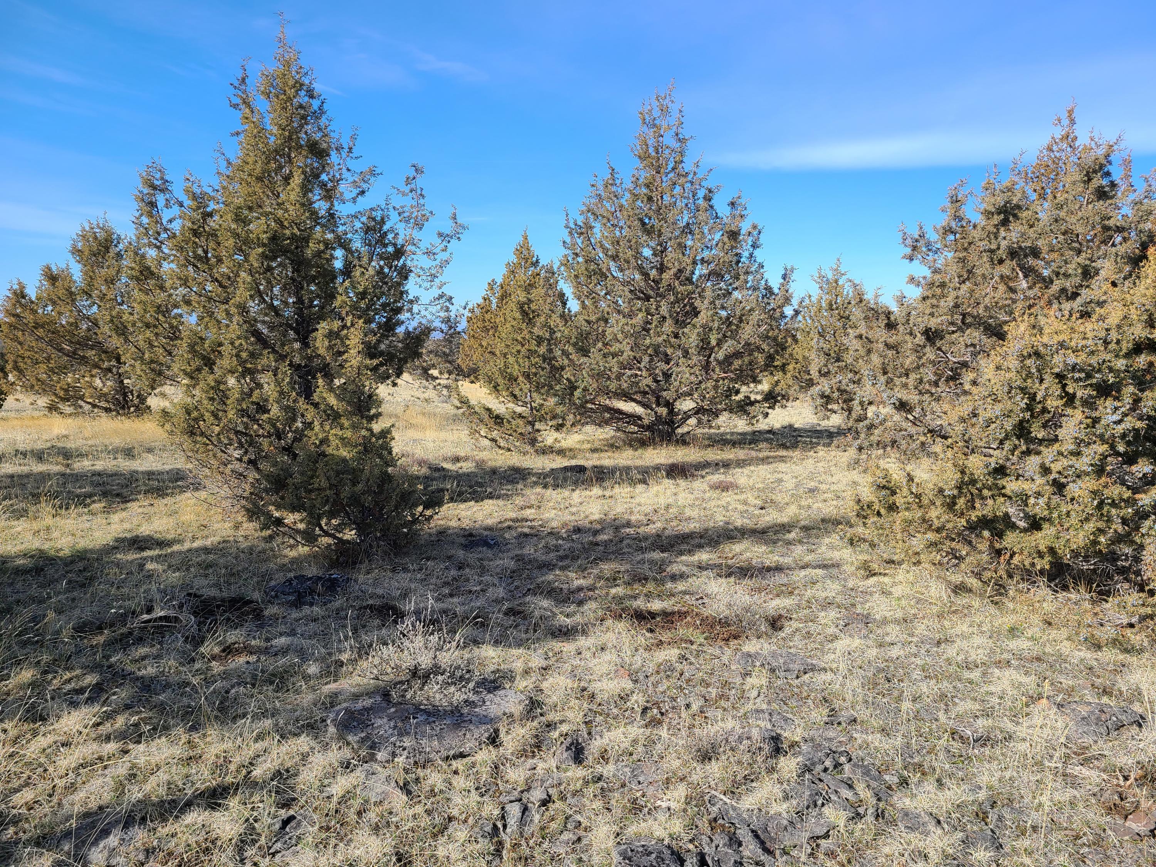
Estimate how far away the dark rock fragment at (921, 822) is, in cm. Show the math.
Edge pixels: (896, 818), (940, 824)
Actual size ≈ 14.6 cm
Size in pixels = sqrt((940 - 896)^2 + (824 - 818)^2) = 44 px
Focal length ≈ 870 px
Distance = focal length * actual size / size in pixels = 870 * 14.6 / 44 = 288.7 cm
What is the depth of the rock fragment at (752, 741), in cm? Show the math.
Edge pixels: (725, 734), (783, 745)
Actual size ≈ 23.0 cm
Size in pixels = sqrt((783 - 725)^2 + (745 - 734)^2) = 59 px
Distance = focal length * actual size / size in pixels = 870 * 23.0 / 59 = 339.2 cm
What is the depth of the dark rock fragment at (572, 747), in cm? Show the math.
Edge pixels: (571, 734), (571, 765)
Actual size ≈ 11.6 cm
Size in pixels = 765 - 734 = 31 px
Distance = focal length * actual size / size in pixels = 870 * 11.6 / 31 = 325.5 cm
